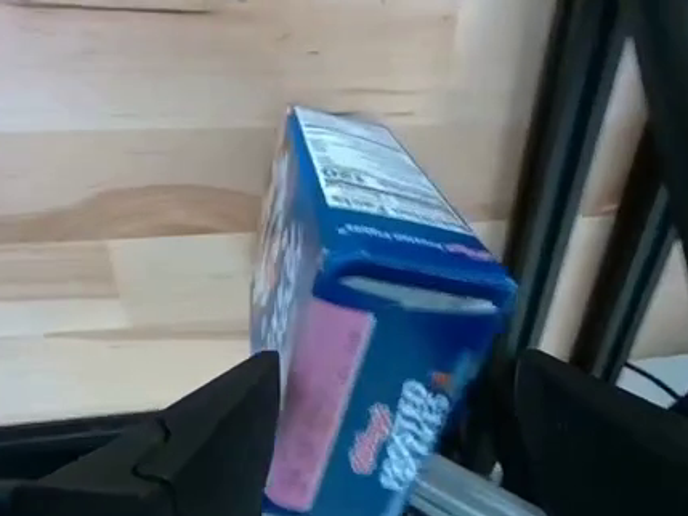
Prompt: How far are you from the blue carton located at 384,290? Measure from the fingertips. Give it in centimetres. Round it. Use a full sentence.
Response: The Euclidean distance from the gripper fingertips to the blue carton located at 384,290 is 2 centimetres.

